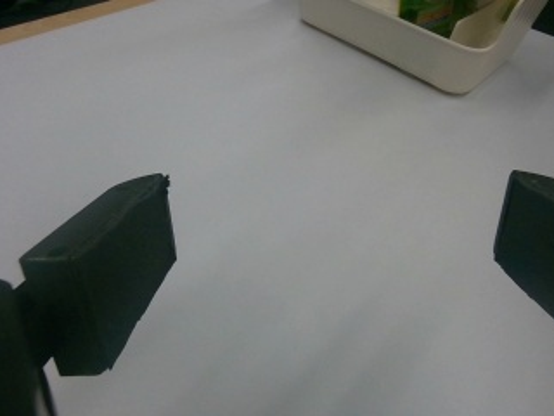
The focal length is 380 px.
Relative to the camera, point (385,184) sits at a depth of 0.27 m.
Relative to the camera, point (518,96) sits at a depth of 0.35 m.
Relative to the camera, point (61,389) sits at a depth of 0.18 m.
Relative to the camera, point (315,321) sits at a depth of 0.20 m.
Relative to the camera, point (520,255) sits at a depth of 0.08 m.
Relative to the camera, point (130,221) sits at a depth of 0.08 m.
